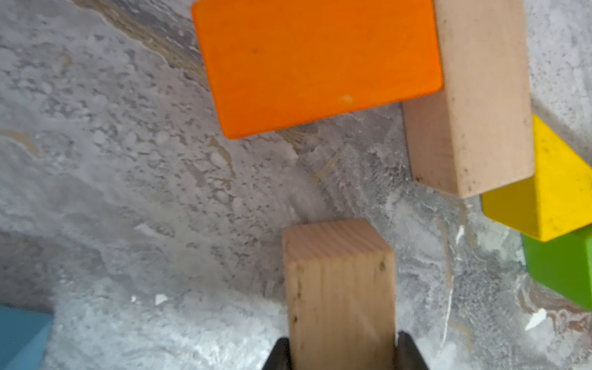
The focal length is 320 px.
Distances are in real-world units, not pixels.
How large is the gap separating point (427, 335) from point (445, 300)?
0.050 ft

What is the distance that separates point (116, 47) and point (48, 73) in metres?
0.018

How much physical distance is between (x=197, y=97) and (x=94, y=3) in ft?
0.110

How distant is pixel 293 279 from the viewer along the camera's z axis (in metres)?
0.081

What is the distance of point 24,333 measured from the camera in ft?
0.318

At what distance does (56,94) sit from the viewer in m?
0.095

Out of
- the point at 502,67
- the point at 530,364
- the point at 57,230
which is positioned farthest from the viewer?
the point at 530,364

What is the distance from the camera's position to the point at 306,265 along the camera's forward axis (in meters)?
0.081

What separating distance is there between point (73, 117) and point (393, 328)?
102 millimetres

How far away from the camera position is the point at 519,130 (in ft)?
0.280

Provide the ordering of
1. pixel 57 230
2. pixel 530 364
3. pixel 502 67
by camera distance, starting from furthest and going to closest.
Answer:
pixel 530 364, pixel 57 230, pixel 502 67

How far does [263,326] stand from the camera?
116mm

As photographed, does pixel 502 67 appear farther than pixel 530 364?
No

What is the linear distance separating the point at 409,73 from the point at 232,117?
0.149 ft

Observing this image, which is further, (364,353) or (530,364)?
(530,364)

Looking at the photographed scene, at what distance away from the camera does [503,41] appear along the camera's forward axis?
0.080 metres

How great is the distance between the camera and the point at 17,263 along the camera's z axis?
0.335 feet

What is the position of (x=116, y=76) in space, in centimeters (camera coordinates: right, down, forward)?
(-4.9, -2.9, 9.6)

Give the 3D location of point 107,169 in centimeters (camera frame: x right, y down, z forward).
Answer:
(-5.3, -0.5, 10.0)

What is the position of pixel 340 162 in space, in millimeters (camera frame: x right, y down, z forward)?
(16, -7, 109)

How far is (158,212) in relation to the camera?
104 mm

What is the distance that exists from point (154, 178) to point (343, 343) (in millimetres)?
70
